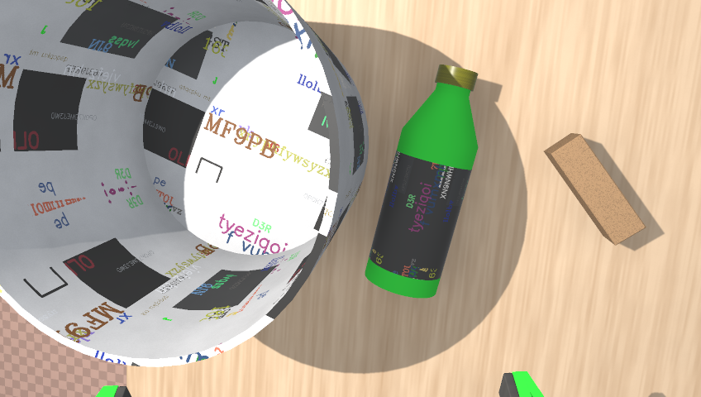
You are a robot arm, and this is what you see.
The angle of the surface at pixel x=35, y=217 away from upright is 5 deg.
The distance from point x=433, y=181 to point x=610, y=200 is 0.130 meters.
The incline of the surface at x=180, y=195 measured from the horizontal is 0 deg.
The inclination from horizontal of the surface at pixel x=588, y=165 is 0 deg.
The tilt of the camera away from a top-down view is 14 deg.
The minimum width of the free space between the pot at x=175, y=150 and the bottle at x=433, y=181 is 0.021 meters.
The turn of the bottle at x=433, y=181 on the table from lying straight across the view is 76 deg.
